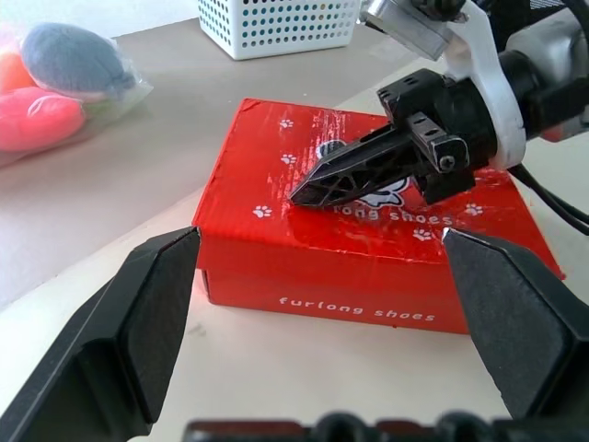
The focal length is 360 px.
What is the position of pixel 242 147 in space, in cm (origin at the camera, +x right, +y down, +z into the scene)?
(-3.6, -5.3, 25.5)

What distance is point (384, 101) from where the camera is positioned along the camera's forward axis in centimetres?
19.8

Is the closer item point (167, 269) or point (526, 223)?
point (167, 269)

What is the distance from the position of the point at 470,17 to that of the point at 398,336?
0.599ft

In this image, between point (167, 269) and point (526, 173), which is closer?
point (167, 269)

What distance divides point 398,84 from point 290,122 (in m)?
0.10

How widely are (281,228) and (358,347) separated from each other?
9.4 cm

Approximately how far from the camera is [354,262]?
0.20 m

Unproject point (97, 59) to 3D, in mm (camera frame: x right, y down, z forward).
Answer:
(-189, -158, 346)

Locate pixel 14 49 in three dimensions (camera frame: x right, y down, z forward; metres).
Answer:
(-0.259, -0.162, 0.334)

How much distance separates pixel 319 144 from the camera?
26.4 centimetres

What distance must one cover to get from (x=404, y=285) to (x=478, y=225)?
0.06 metres

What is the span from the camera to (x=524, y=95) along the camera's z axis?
17.6 cm

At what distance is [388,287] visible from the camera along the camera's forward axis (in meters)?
0.21

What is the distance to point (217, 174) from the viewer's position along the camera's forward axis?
0.760 ft

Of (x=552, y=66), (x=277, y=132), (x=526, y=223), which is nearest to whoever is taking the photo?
(x=552, y=66)

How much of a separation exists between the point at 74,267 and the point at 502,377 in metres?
0.27

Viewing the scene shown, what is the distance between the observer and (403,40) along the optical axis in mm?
178

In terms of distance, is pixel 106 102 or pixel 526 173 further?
pixel 106 102

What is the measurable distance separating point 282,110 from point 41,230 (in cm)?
21.0

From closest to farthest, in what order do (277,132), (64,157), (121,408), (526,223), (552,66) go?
(121,408) < (552,66) < (526,223) < (277,132) < (64,157)

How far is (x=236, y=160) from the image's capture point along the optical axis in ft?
0.80

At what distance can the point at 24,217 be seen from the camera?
11.31 inches
